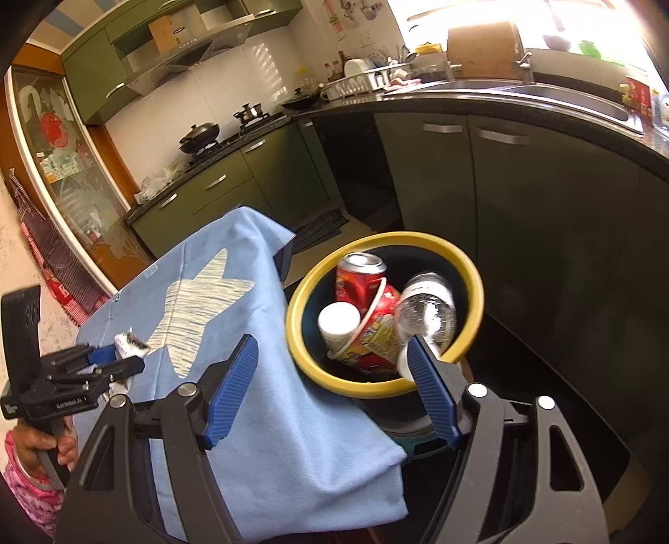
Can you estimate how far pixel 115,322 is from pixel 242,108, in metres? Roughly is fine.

Just about 1.89m.

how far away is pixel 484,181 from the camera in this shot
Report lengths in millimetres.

Close to 515mm.

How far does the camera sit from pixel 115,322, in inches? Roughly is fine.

Maybe 16in.

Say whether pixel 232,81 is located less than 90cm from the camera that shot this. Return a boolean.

False

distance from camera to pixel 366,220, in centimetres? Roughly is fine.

Somewhere near 141cm.

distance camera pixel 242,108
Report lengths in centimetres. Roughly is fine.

Close to 164cm.

